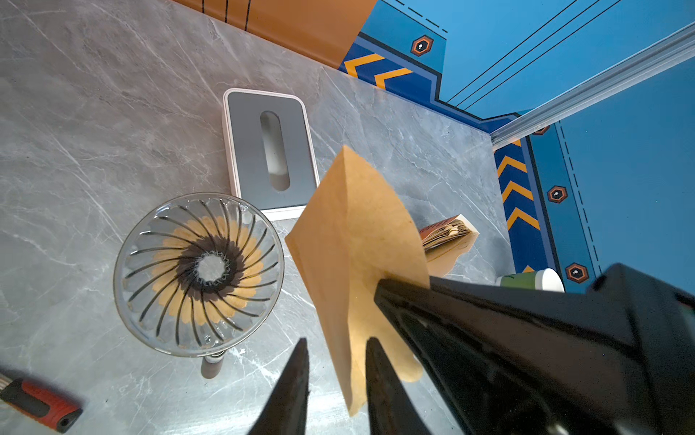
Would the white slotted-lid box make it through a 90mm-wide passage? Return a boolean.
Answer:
False
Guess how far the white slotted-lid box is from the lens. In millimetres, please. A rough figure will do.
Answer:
About 361mm
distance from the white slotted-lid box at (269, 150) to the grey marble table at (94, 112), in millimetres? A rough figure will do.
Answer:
About 226mm
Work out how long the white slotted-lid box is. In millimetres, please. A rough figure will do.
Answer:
About 188mm
